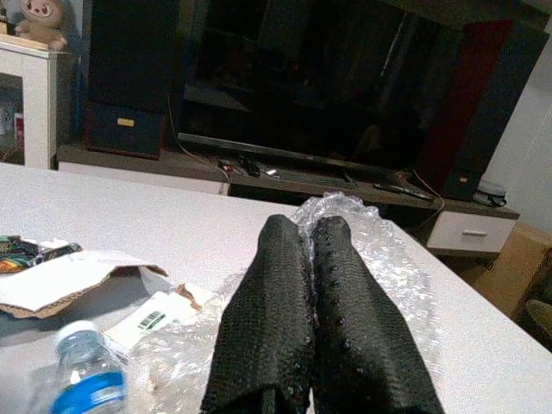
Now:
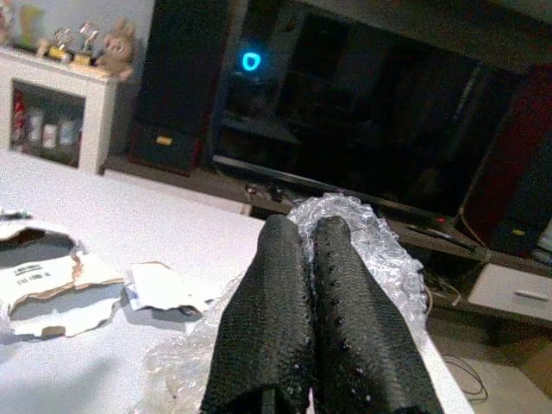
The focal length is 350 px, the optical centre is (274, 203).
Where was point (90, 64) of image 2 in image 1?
[10, 32]
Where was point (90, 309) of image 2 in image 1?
hidden
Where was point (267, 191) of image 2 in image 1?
[242, 166]
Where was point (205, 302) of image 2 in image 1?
hidden
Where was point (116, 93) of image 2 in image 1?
[57, 69]
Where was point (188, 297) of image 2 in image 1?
hidden
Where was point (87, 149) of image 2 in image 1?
[34, 139]
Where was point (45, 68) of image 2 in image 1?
out of view
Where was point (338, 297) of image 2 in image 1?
on the gripper
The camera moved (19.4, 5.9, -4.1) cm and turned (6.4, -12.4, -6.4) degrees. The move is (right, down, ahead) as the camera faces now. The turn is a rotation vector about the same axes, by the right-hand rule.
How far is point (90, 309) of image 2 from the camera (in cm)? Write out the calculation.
Same point in image 1: hidden, so can't triangulate
Estimated depth ≈ 36.0 cm
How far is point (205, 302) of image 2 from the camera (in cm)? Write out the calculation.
Same point in image 1: hidden, so can't triangulate
Estimated depth ≈ 42.1 cm
